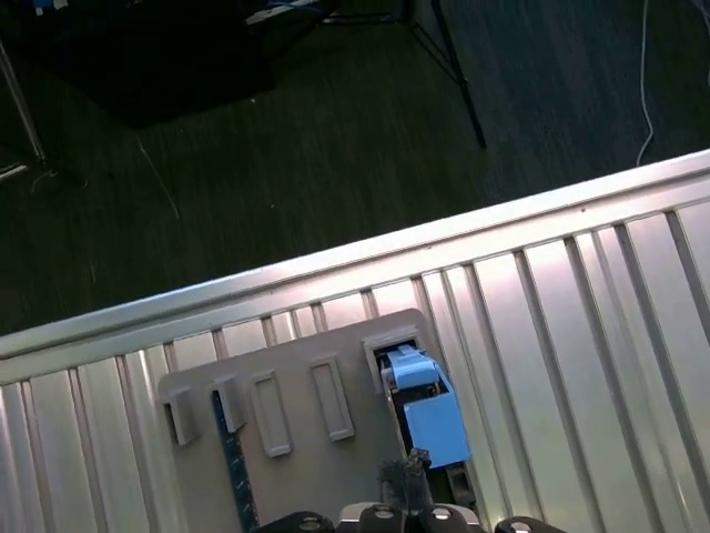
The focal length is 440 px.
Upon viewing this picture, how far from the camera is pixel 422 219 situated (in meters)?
1.099

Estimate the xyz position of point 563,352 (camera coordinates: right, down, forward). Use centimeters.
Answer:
(15.6, 6.1, 32.6)

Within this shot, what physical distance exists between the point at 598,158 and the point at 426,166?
43.3 cm

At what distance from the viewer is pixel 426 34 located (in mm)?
1101

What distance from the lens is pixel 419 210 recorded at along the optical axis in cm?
110.1

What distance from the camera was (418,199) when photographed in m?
1.104

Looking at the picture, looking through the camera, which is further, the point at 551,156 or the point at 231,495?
the point at 551,156

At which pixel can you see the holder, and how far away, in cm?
[290, 466], 31.9 cm

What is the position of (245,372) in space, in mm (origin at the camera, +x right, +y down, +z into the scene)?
(-80, 74, 322)

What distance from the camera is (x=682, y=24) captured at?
112.6cm

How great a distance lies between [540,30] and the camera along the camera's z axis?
3.731 feet

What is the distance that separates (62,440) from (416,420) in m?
0.292

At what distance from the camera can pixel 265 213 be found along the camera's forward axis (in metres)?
1.117

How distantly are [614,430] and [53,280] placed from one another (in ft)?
4.164

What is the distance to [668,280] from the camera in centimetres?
32.7

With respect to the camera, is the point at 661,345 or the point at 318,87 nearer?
the point at 661,345

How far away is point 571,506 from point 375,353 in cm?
18.7
